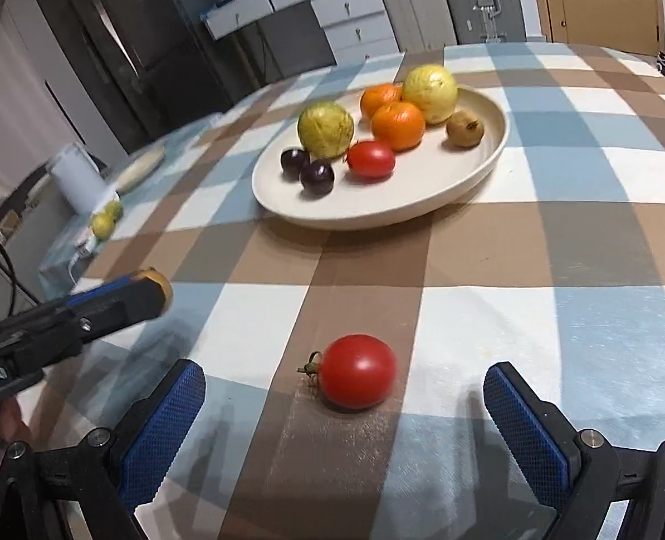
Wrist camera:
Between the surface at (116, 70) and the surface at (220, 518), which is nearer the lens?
The surface at (220, 518).
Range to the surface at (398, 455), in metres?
0.12 m.
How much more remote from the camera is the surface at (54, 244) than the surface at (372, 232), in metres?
0.67 m.
